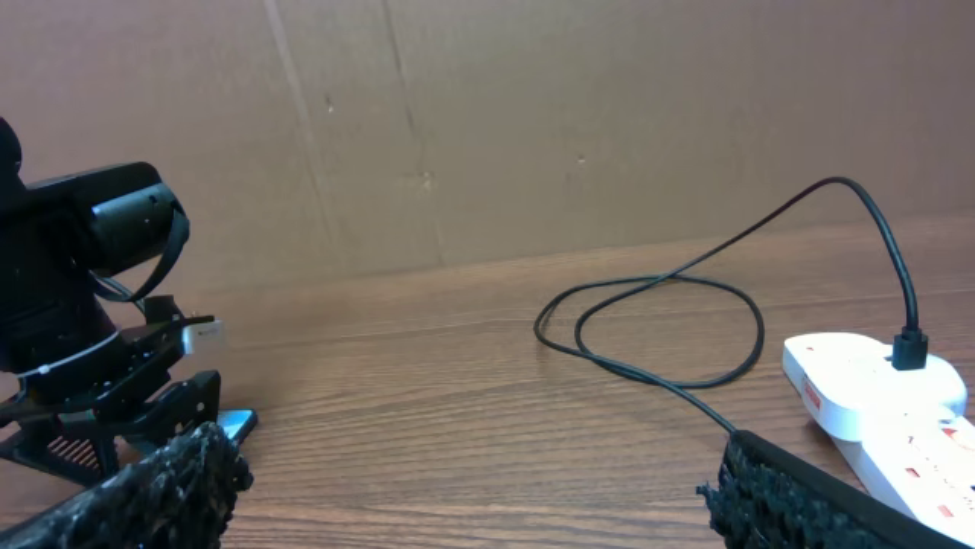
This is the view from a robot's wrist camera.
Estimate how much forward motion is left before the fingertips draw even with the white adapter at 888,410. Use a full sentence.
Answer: Depth-wise, along the approach, the white adapter at 888,410 lies in front of the fingers by 13.1 centimetres.
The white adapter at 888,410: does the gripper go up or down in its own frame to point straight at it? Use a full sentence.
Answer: In the gripper frame, the vertical direction toward the white adapter at 888,410 is down.
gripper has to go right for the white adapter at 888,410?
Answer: yes
